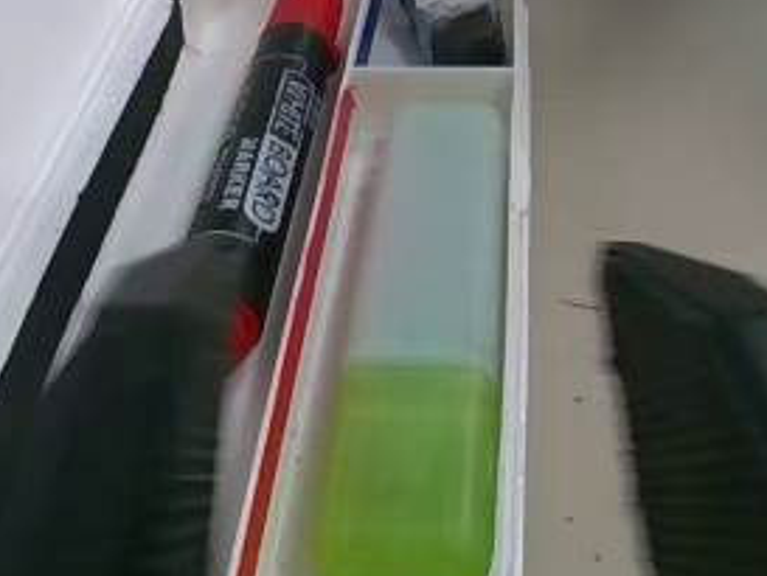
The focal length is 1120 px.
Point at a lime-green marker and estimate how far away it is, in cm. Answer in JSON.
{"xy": [408, 512], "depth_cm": 15.7}
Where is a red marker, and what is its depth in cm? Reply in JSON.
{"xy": [257, 172], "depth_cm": 21.6}
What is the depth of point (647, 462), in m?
0.088
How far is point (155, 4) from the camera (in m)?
0.263
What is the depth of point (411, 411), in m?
0.169
